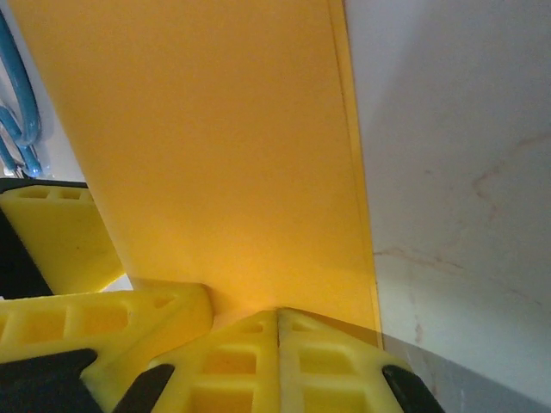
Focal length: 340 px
Q: Report the depth value at the spot at (306,268). [mm]
A: ~79 millimetres
Q: I want to know how far the spot at (516,158) is from the camera. [mm]
A: ~45 millimetres
Q: So is the spot at (151,27) further from the camera than 50 millimetres, would you say?
A: yep
Q: Between the spot at (306,268) and the spot at (151,27), what's the distance (mm)?
A: ~63 millimetres
